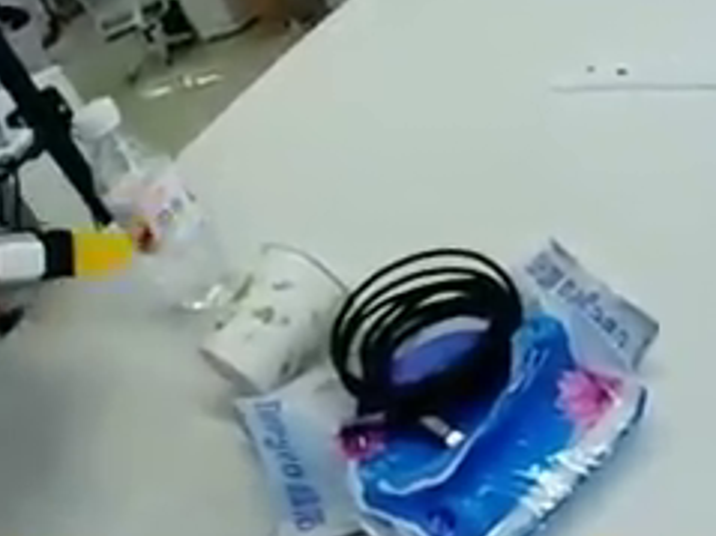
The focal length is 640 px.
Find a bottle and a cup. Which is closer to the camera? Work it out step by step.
Bottle: at (145, 190), depth ≈ 42.4 cm
Cup: at (271, 330), depth ≈ 35.9 cm
Depths: 35.9 < 42.4
Closer: cup
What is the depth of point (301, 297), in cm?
36.6
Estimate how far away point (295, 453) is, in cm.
32.5
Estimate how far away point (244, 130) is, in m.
0.74
